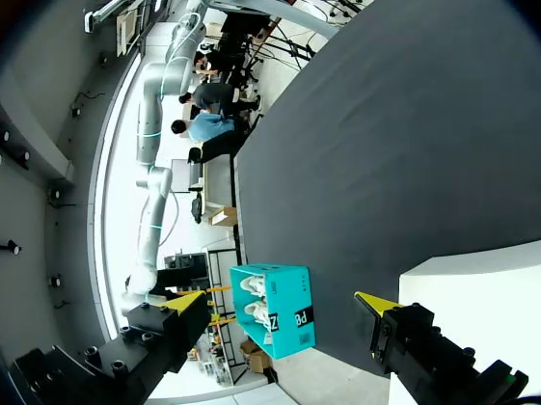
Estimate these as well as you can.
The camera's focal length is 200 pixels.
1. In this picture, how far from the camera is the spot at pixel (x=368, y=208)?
0.42m
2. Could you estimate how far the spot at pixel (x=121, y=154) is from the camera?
2.94m
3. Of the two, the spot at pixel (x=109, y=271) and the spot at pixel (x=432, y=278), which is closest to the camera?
the spot at pixel (x=432, y=278)
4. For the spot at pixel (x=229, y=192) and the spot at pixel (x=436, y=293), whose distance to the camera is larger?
the spot at pixel (x=229, y=192)
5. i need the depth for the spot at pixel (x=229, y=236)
3.48m
